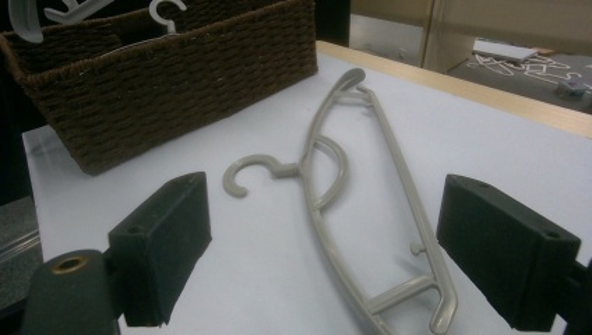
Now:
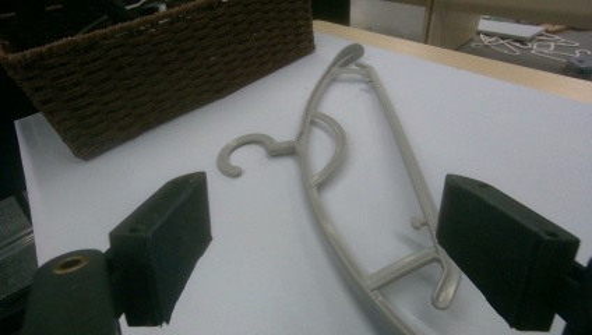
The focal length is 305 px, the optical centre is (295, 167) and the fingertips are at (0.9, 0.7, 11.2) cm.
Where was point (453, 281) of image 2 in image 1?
[450, 306]
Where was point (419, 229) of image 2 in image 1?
[418, 255]
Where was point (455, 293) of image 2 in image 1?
[452, 319]
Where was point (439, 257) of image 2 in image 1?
[436, 284]
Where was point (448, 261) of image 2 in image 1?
[446, 285]
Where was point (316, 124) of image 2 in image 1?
[318, 147]
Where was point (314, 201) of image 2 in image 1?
[317, 224]
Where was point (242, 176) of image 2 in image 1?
[247, 197]
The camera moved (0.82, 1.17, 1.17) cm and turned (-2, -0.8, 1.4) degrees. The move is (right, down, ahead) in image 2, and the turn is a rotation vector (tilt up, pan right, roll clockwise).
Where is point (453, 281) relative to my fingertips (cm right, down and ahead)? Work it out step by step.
In image 1: (450, 306)
Lens distortion: small
Corrected for the turn = (450, 306) rotated by (2, 0.8, -1.4) degrees = (456, 290)
Parallax in y = 290 - 281 = 9 px, too small to triangulate
Depth by eye ≈ 17.9 cm
Right of the camera = (x - centre x) * depth / focal length = (453 - 295) * 17.9 / 305 = 9.3 cm
Down from the camera = (y - centre y) * depth / focal length = (281 - 167) * 17.9 / 305 = 6.7 cm
Offset = (right, down, depth) - fingertips = (9.3, 6.7, 17.9) - (0.9, 0.7, 11.2) = (8.4, 6.0, 6.7) cm
Between the fingers? no
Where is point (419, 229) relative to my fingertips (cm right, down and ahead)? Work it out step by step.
In image 1: (418, 255)
Lens distortion: small
Corrected for the turn = (418, 255) rotated by (2, 0.8, -1.4) degrees = (424, 241)
Parallax in y = 241 - 229 = 12 px
Pixels from centre = 241 - 167 = 74 px
Depth = (focal length * move down - pixels from centre * move ahead) / parallax = (305 * 1.17 - 74 * 1.17) / 12 = (356.85 - 86.58) / 12 = 270.27 / 12 = 22.5 cm
Right of the camera = (x - centre x) * depth / focal length = (419 - 295) * 22.5 / 305 = 9.1 cm
Down from the camera = (y - centre y) * depth / focal length = (229 - 167) * 22.5 / 305 = 4.6 cm
Offset = (right, down, depth) - fingertips = (9.1, 4.6, 22.5) - (0.9, 0.7, 11.2) = (8.2, 3.9, 11.3) cm
Between the fingers? no
